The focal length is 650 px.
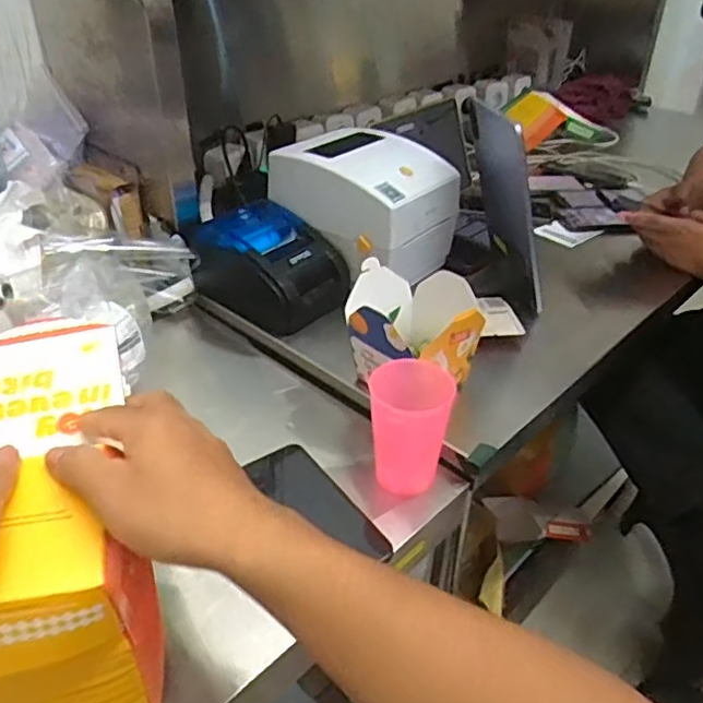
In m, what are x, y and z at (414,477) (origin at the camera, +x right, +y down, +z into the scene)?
(0.059, 0.119, 0.614)

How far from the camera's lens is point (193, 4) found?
5.217 feet

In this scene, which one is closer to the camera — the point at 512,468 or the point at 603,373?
the point at 603,373

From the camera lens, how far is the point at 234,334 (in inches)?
34.36

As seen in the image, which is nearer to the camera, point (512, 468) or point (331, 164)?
point (331, 164)

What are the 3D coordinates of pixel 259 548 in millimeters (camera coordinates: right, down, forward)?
(-47, 100, 332)

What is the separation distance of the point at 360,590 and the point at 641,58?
1.838 meters

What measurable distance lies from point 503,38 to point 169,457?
1.589 metres

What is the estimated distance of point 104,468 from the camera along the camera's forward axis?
1.148 feet

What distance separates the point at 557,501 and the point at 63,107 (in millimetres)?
1175

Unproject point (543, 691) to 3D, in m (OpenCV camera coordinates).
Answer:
(0.088, 0.157, 0.302)

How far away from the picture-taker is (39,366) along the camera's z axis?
46.2 cm

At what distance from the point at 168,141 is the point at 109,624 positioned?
62.2 cm

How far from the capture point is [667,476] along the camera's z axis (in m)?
1.008

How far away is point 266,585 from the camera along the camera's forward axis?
33.2 centimetres

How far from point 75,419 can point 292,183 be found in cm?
50.7

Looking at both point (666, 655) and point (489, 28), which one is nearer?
point (666, 655)

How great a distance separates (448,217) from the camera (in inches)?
35.83

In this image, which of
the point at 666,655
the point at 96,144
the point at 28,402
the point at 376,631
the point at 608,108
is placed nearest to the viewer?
the point at 376,631

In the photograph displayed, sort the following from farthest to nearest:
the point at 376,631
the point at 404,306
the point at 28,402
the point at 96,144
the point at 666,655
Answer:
the point at 666,655 > the point at 96,144 > the point at 404,306 > the point at 28,402 > the point at 376,631

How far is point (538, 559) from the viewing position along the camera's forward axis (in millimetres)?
1353

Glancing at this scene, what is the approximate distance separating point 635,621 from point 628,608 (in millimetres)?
38

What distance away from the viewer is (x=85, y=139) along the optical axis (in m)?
0.914
